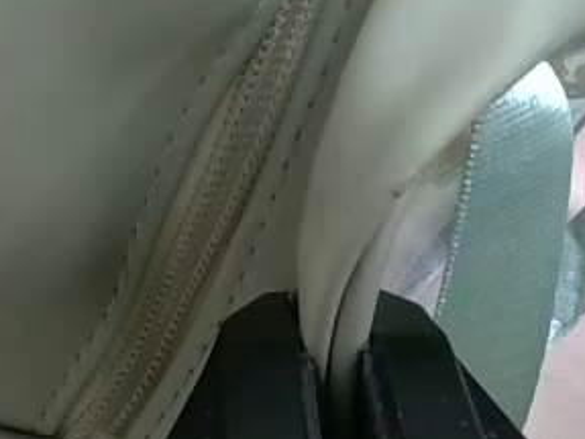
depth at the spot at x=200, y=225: 99 millimeters.
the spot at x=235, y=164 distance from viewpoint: 96 millimeters.
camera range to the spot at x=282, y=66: 92 millimeters.
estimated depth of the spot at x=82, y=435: 106 millimeters.
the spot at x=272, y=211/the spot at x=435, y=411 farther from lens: The spot at x=272, y=211.
